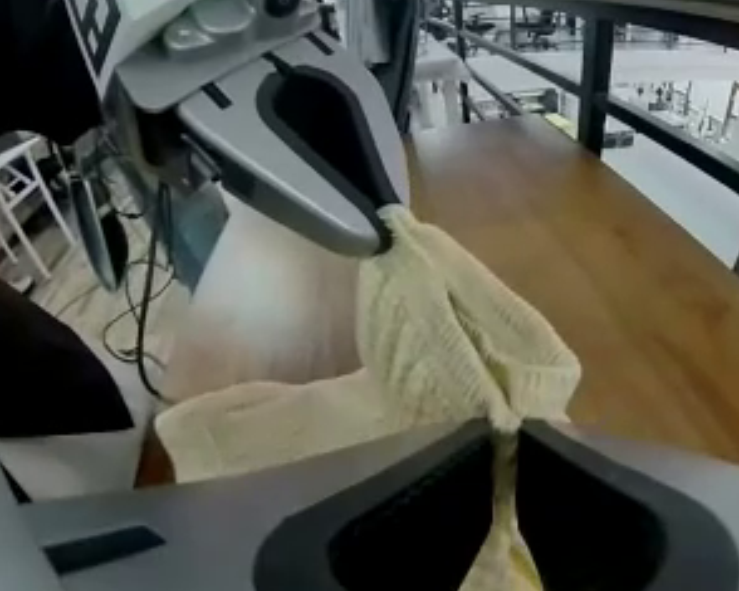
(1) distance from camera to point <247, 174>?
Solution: 15.3 centimeters
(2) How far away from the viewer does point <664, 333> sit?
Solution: 26.5 centimeters
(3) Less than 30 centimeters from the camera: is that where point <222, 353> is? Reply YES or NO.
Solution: NO
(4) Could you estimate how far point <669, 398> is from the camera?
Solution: 22.7 centimeters
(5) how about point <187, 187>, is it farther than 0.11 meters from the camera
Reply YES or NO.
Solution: YES
